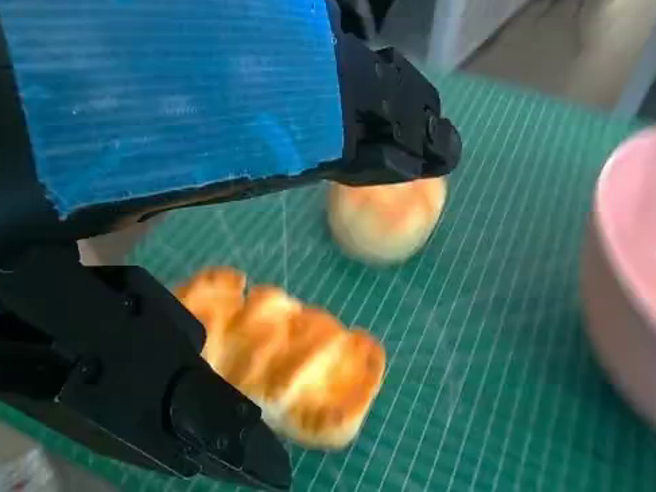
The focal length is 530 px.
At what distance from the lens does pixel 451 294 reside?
1.034 ft

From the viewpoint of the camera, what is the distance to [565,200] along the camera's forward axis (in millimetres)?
378

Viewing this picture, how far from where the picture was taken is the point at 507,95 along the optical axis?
18.46 inches

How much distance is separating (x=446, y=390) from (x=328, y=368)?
84 mm

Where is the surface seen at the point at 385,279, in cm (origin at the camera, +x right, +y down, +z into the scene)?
(3.5, 2.1, 32.1)

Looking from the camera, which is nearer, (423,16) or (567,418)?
(567,418)

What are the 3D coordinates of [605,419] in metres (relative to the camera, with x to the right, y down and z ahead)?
(0.142, 0.089, 0.262)

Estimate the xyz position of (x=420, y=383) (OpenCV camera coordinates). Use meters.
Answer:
(0.049, 0.072, 0.274)

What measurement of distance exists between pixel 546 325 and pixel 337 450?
143 millimetres

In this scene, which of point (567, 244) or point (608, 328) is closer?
point (608, 328)

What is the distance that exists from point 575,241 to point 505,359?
11.5 cm

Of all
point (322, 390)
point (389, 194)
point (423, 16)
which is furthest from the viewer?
point (423, 16)

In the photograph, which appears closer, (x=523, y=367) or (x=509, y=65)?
(x=523, y=367)

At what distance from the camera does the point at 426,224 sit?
0.310m

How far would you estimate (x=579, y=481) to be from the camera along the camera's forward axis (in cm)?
24.1

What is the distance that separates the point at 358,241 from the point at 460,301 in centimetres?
7.0

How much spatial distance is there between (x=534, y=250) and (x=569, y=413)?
115 mm

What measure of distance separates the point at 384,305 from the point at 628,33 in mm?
1960

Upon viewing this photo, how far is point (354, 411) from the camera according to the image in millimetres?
212

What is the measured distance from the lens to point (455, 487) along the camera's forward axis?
238 mm

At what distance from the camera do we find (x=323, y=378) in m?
0.217

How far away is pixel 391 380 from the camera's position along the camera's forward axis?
275 mm

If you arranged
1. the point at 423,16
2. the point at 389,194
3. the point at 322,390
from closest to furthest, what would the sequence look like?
the point at 322,390 < the point at 389,194 < the point at 423,16
